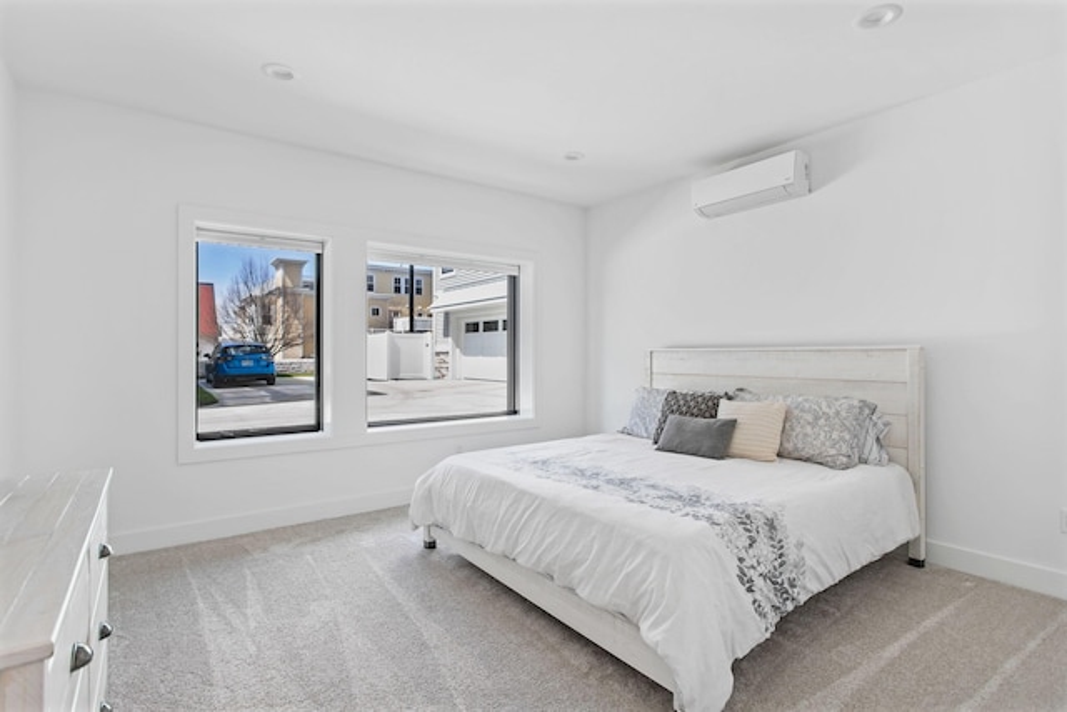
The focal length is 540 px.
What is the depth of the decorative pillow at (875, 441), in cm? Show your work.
Edges: (881, 413), (871, 465)
Physical span ≈ 28.3 cm
Span in the image = √((881 − 871)² + (465 − 413)²) = 53 px
Depth = focal length × physical span / span in the image = 540 × 28.3 / 53 = 288.3 cm
